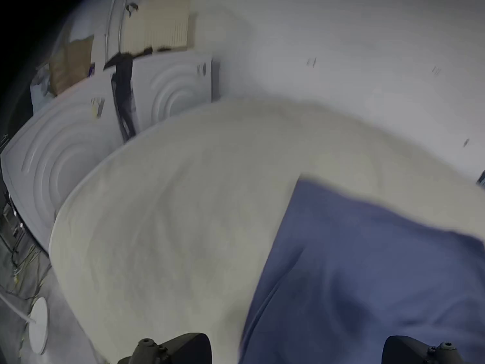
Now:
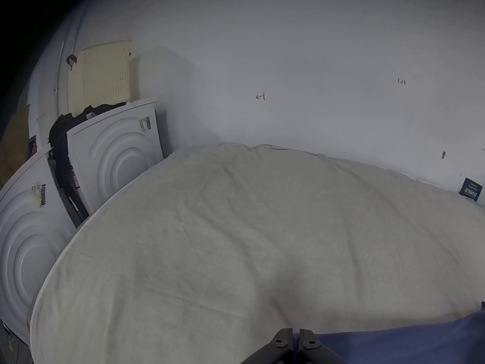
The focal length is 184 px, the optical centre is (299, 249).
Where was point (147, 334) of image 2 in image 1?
[210, 182]
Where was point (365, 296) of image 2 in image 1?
[383, 193]
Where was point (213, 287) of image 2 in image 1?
[273, 162]
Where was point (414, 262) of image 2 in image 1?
[423, 194]
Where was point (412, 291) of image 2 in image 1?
[419, 205]
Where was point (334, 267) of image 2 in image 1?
[361, 173]
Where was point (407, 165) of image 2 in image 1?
[432, 145]
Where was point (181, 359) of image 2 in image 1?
[240, 195]
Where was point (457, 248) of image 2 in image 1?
[462, 204]
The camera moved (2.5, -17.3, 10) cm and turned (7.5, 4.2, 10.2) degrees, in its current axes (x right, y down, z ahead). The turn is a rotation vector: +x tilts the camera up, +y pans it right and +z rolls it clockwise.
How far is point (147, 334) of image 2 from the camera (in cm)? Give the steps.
Same point in image 1: (210, 182)
Lens distortion: too large to triangulate
Estimated depth ≈ 18.7 cm
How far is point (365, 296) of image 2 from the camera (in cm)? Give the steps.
Same point in image 1: (383, 193)
Lens distortion: too large to triangulate
Estimated depth ≈ 27.6 cm
